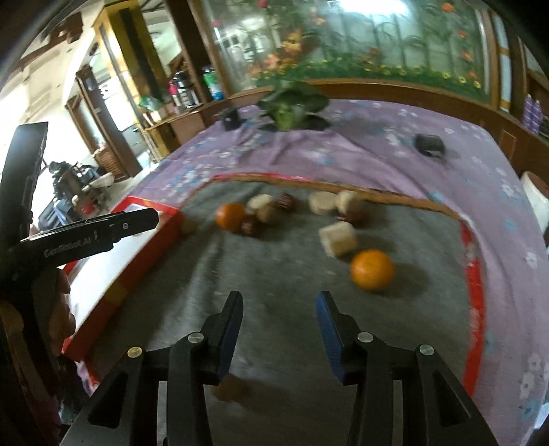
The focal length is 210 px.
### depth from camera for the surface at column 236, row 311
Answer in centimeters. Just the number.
9.7

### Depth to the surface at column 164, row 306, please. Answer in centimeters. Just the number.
19.7

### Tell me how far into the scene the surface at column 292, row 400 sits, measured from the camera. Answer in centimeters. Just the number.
12.1

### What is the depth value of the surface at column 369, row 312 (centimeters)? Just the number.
15.0

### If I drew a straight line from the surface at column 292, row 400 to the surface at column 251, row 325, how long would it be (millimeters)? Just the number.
71

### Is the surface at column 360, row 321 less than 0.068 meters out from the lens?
No

